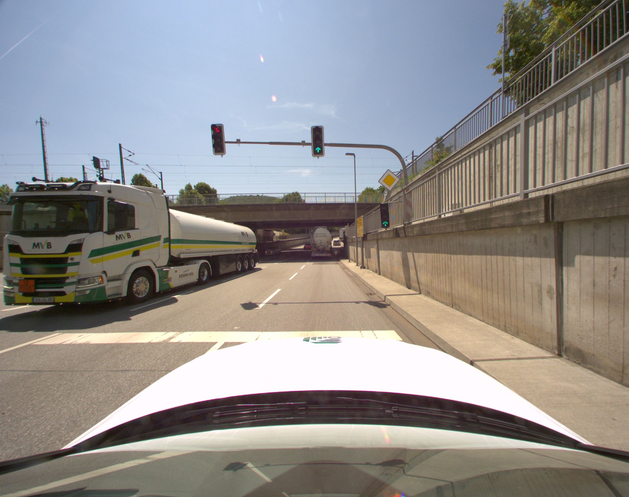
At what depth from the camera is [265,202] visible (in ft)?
98.6

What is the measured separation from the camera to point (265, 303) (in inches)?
271

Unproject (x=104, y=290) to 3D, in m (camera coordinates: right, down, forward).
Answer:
(-5.58, 1.11, 6.40)

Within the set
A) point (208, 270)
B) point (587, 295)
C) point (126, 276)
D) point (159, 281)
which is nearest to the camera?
point (587, 295)

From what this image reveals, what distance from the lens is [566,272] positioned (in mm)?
2699

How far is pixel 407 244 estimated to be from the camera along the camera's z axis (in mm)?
7725

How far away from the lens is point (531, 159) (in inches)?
125

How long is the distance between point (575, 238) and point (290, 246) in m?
58.3

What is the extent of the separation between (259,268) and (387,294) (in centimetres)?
1388

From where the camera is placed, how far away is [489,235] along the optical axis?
3.87m

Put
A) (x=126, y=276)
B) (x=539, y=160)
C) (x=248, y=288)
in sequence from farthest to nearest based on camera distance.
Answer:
1. (x=248, y=288)
2. (x=126, y=276)
3. (x=539, y=160)

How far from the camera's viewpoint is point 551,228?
283cm

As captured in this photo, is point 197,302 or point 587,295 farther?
point 197,302

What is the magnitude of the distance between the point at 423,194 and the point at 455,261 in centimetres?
241

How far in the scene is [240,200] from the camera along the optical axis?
2643cm

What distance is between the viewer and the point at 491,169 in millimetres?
3891

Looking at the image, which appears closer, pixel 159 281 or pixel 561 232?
pixel 561 232

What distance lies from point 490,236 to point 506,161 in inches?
45.7

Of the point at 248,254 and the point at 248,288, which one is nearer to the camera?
the point at 248,288

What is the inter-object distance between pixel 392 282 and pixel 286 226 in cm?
3234

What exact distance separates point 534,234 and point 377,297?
479 centimetres

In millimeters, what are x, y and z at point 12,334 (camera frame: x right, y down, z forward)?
(-5902, 1652, 4733)

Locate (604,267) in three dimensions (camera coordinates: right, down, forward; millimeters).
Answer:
(2921, 191, 2323)
